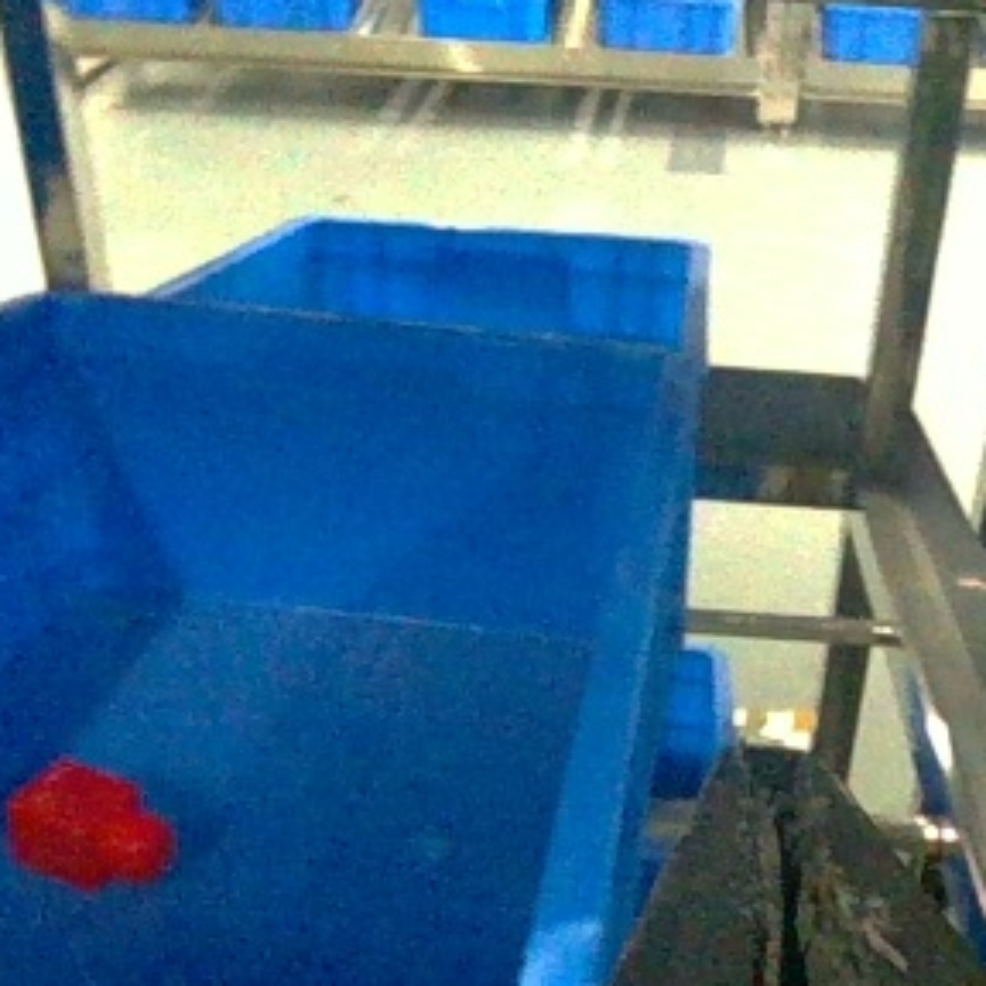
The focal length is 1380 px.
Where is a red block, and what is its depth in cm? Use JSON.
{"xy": [90, 823], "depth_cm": 52.0}
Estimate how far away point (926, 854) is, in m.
0.702
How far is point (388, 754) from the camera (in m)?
0.619
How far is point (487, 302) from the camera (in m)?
1.097
